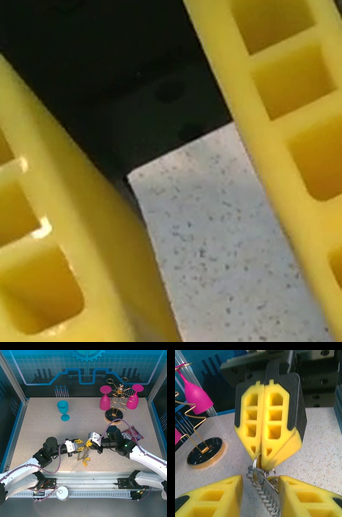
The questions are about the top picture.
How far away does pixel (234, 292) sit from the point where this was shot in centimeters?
37.4 cm
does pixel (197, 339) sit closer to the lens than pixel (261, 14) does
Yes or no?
no
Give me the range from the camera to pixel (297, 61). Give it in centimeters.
9.9 cm
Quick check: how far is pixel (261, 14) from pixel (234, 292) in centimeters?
28.5 cm
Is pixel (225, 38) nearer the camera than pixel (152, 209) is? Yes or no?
yes
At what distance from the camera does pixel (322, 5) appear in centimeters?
9.9 cm
